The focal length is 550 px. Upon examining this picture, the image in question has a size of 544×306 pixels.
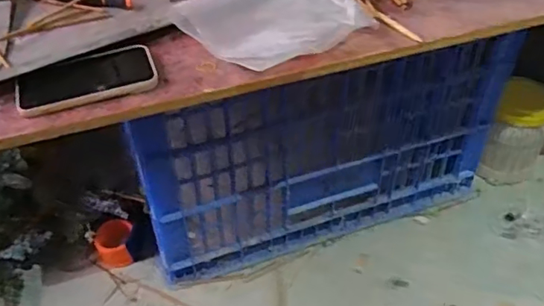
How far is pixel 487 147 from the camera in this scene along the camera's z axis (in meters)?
1.034

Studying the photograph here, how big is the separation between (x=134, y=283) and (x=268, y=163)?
1.036 ft

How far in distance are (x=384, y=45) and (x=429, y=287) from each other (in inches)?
17.44

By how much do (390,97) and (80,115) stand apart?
451 millimetres

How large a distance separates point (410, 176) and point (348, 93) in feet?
0.870

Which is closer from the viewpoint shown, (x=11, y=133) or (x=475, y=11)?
(x=11, y=133)

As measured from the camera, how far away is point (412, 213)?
1.048 metres

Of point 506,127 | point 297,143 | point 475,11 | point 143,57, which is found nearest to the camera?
point 143,57

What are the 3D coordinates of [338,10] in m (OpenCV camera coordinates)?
(0.079, -0.168, 0.661)

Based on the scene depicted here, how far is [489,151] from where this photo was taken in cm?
103.8

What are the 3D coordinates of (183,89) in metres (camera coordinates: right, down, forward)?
(-0.097, -0.070, 0.608)

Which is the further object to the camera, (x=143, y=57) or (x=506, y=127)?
(x=506, y=127)

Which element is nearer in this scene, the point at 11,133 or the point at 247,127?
the point at 11,133

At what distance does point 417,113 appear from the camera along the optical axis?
876 millimetres

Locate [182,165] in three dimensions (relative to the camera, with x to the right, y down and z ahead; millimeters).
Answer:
(-123, 17, 760)

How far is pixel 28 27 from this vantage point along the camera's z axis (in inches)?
26.46

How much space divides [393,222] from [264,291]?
11.20 inches

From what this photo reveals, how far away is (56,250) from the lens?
2.996 feet

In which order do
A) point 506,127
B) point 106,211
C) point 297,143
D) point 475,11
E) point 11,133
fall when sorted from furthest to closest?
point 506,127 → point 106,211 → point 297,143 → point 475,11 → point 11,133

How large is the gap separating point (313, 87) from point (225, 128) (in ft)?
0.446

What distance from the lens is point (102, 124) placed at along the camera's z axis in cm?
58.8

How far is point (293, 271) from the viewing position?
3.088 feet

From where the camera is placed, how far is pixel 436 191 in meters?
1.045
